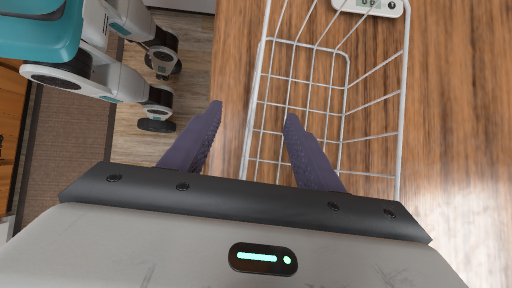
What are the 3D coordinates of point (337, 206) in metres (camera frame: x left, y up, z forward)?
(-0.032, -0.025, 0.076)

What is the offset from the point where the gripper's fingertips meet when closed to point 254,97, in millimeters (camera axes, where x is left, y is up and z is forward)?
(-1, 29, 34)

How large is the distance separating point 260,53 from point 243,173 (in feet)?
0.503

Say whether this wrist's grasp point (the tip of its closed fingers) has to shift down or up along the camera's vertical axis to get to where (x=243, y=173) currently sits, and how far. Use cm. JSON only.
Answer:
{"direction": "down", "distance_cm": 6.4}

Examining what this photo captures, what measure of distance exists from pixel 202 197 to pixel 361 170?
42.2 centimetres

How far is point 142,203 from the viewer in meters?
0.062

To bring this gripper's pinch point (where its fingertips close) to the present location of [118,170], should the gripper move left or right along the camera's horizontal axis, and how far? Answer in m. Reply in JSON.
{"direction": "left", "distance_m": 0.049}

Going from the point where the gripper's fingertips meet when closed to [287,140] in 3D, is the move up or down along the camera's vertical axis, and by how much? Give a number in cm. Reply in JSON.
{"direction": "down", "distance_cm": 2.5}

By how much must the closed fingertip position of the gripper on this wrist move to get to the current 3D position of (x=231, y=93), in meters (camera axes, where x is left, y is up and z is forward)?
(0.048, 0.076, 0.191)

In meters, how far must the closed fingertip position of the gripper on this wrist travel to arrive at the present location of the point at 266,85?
0.223

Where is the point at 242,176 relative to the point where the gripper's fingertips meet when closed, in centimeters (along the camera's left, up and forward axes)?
(1.4, -6.7, 2.4)

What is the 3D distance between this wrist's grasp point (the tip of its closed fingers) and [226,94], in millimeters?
212

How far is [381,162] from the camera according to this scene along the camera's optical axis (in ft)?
1.368

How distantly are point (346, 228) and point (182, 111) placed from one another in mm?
1344

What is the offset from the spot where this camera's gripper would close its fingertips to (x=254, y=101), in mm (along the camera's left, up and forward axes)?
(-1, 24, 34)

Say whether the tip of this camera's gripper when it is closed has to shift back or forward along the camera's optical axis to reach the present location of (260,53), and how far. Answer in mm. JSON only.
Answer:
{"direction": "forward", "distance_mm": 40}

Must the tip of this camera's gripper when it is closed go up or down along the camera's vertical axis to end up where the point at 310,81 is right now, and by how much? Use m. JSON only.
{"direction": "up", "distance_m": 0.105}

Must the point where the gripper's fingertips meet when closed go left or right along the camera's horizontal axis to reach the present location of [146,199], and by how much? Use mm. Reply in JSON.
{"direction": "left", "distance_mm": 34}

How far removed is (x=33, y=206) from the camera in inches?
44.96

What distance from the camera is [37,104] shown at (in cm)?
119.1
